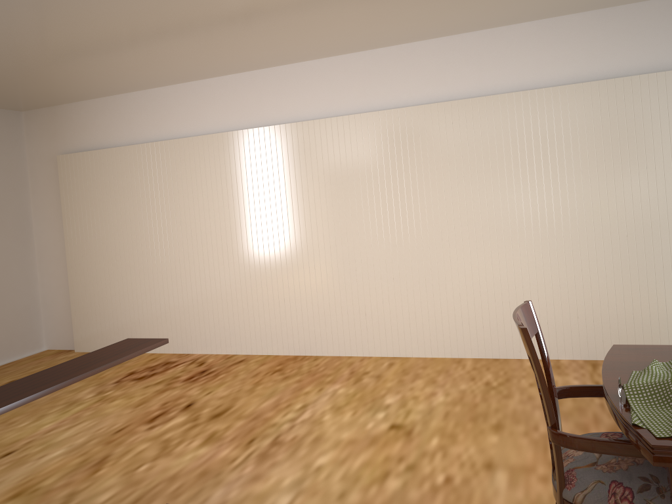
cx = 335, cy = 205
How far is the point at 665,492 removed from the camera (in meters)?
1.32

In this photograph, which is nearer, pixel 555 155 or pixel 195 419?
pixel 195 419

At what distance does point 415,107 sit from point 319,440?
2511 mm

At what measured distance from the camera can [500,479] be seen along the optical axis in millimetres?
2554

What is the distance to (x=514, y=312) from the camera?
5.15 ft

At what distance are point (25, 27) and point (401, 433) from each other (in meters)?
3.16

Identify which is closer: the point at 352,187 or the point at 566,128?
the point at 566,128

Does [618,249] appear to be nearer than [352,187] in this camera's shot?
Yes

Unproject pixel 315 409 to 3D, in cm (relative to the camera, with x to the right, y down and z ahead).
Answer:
(-13, 127, 359)

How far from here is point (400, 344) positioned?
458 cm

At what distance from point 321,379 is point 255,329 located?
3.42ft

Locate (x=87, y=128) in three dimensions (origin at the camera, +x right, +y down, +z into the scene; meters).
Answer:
(-2.42, -0.75, 5.65)

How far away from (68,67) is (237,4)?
1809 mm

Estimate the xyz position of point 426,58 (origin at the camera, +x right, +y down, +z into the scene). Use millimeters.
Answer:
(697, -1135, 4482)

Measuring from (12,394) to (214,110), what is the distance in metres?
3.73

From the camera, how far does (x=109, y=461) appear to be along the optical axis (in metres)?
3.09

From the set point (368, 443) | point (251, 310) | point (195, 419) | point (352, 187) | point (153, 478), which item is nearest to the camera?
point (153, 478)

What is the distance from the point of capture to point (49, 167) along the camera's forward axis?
5.84 metres

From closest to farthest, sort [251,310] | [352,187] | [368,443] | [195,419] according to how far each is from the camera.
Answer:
[368,443], [195,419], [352,187], [251,310]

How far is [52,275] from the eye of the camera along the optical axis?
589 cm

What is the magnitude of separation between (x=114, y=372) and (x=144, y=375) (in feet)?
1.11

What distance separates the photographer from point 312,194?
15.7ft

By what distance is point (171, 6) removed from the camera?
3.26 m
